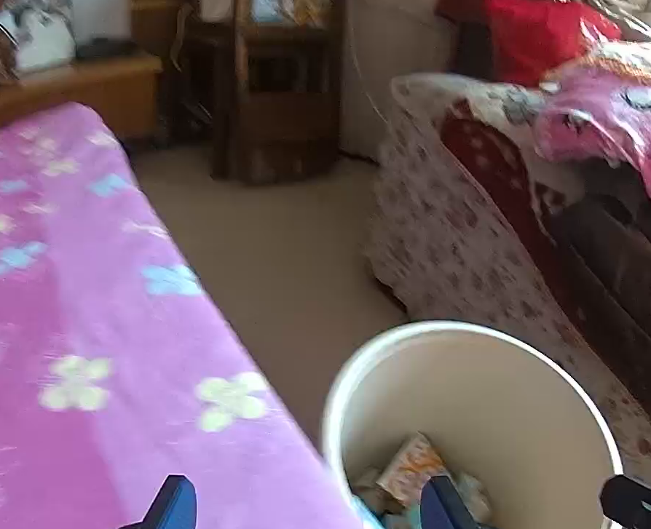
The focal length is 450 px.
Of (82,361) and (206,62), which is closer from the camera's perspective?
(82,361)

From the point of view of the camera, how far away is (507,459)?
0.425 meters

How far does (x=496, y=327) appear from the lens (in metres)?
0.692

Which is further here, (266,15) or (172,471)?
(266,15)

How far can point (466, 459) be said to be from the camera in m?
0.464

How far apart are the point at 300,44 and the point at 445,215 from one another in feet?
2.804

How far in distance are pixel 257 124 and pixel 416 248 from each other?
2.192 feet

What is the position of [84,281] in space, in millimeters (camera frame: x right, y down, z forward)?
(-154, 5, 259)

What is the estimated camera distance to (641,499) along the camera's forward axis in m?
0.122

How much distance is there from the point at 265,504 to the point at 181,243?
1.002 meters

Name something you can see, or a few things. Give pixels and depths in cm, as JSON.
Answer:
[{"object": "bin", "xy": [452, 333], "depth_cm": 39.4}, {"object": "wooden shelf", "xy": [277, 53], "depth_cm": 127.1}]

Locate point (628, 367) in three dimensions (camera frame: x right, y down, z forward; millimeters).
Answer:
(369, 101, 444)

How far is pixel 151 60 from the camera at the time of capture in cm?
119.8

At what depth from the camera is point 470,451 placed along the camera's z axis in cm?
45.9

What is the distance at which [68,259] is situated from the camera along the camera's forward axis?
0.277 metres

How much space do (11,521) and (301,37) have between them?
139.7 centimetres

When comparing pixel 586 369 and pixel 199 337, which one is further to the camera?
pixel 586 369

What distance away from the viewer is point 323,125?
1.395 meters
